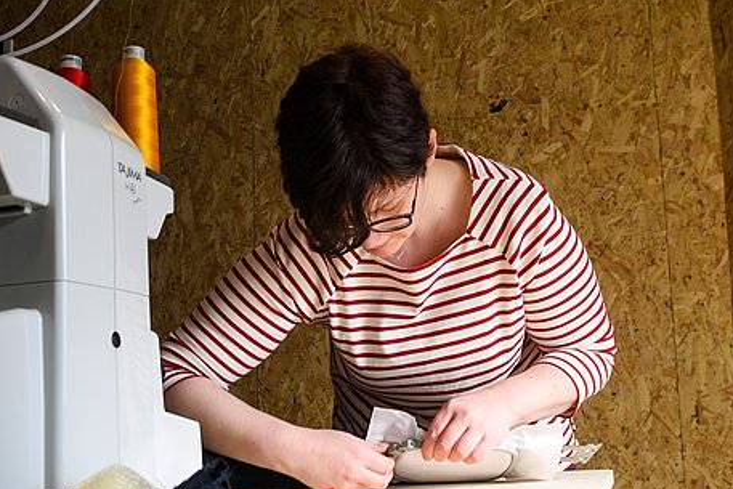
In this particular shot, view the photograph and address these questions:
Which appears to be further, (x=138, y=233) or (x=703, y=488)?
(x=703, y=488)

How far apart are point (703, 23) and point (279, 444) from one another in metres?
2.39

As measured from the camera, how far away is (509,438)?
126 cm

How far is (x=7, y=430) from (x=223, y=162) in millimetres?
2719

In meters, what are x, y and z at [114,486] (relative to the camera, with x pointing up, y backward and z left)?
(-0.22, -0.81, 0.23)

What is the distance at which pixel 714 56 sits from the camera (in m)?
3.02

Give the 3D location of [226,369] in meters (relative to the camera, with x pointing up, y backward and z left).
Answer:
(-0.21, -1.49, 0.23)

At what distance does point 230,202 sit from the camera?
11.2 ft

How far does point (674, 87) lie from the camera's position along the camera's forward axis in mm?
3045

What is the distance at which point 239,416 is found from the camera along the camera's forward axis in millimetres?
1273

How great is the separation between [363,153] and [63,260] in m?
0.49

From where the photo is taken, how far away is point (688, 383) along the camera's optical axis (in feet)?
9.43

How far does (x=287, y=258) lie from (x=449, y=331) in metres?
0.29

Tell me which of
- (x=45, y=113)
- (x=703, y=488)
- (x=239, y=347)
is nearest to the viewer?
(x=45, y=113)

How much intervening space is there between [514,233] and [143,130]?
623 millimetres

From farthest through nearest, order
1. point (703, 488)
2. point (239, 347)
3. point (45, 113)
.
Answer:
point (703, 488), point (239, 347), point (45, 113)

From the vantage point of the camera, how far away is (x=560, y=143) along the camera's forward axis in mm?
3106

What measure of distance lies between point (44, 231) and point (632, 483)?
2422mm

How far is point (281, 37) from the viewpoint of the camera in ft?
11.4

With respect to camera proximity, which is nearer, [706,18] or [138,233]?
[138,233]

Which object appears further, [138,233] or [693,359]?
[693,359]

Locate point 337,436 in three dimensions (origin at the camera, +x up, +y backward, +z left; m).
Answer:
(-0.25, -1.20, 0.04)

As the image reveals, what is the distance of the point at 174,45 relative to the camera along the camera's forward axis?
3577 millimetres
